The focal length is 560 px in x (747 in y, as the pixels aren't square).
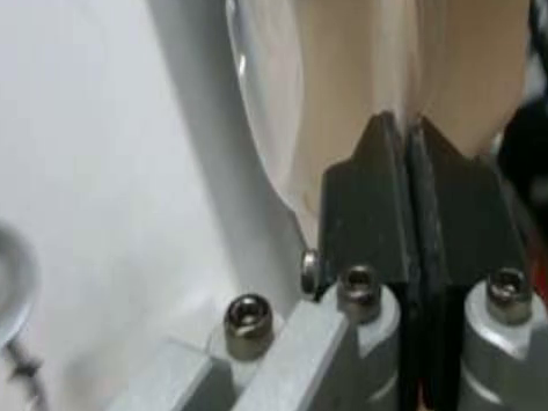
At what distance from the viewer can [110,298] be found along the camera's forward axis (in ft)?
3.36

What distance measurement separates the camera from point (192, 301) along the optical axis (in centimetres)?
95.6

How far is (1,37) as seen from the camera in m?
1.01

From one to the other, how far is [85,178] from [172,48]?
226mm

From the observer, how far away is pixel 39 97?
1003 mm

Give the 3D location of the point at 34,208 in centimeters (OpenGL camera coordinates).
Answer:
(-41.0, -0.1, -104.8)

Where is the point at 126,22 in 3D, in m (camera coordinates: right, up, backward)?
(-0.229, 0.219, -0.913)

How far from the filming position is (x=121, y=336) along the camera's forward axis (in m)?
1.03

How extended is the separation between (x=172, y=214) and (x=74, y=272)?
216 mm

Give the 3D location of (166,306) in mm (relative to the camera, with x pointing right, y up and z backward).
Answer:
(-172, -122, -982)

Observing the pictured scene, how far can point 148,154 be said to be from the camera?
0.94 meters

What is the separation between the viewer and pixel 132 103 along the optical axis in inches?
36.81

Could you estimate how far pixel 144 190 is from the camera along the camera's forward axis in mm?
956

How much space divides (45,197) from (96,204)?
0.337ft

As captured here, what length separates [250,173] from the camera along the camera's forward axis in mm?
1037
